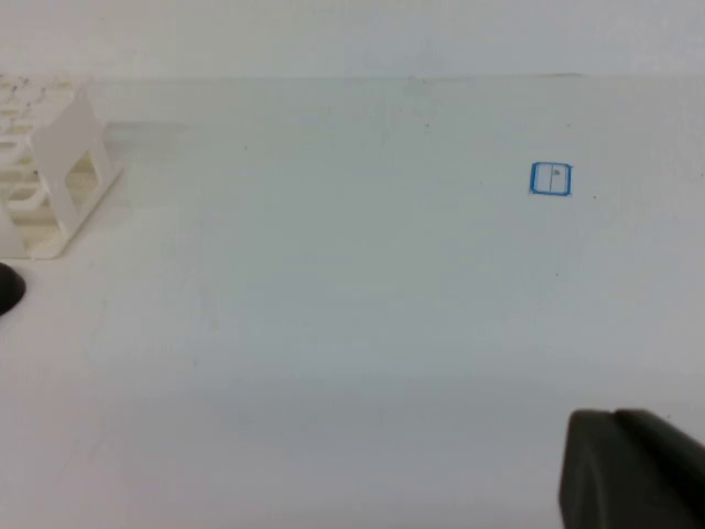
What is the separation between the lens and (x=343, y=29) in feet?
1.863

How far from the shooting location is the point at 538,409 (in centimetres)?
31.3

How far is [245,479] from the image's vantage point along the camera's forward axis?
11.36 inches

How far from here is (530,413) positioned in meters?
0.312

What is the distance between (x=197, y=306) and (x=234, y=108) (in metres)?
0.239

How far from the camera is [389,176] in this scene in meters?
0.469

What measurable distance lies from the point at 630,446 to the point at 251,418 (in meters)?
0.236

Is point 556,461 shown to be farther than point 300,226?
No

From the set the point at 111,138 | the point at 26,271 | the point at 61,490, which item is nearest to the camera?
the point at 61,490

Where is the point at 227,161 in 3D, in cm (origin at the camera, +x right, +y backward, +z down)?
(-8.5, -49.1, -8.2)

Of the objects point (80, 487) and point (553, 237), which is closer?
point (80, 487)

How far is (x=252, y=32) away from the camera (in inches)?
22.56

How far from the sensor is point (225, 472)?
29.2 cm

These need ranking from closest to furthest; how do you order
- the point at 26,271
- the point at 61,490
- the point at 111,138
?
the point at 61,490, the point at 26,271, the point at 111,138

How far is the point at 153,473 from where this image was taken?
293mm

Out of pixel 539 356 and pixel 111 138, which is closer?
pixel 539 356

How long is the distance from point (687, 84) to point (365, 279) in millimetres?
360

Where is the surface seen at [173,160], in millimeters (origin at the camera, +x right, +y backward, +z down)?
(-126, -495, -83)

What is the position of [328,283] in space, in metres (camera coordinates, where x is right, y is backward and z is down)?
(-0.008, -0.384, 0.007)

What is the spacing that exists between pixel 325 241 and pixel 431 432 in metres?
0.152

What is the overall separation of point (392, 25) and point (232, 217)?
9.54 inches

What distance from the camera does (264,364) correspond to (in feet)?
1.109

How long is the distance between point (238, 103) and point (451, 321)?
11.92 inches
